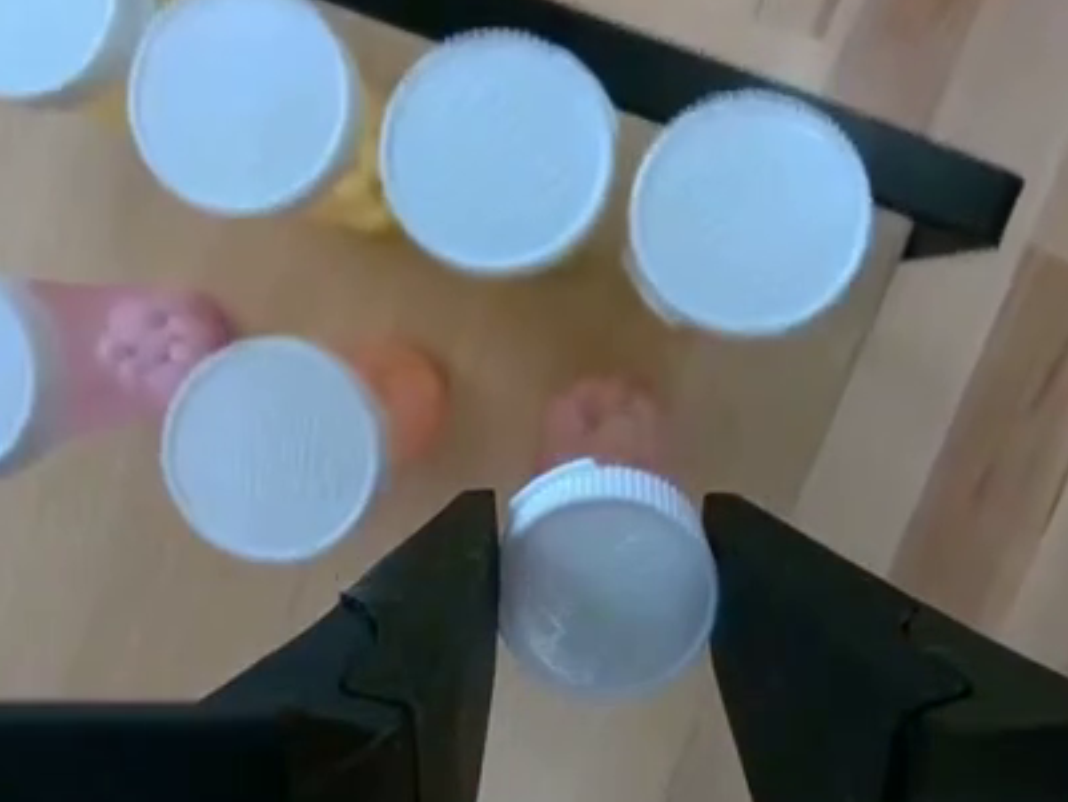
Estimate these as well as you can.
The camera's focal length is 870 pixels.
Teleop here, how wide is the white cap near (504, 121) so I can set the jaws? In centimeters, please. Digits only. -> 2.4
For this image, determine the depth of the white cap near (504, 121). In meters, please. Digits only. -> 0.088
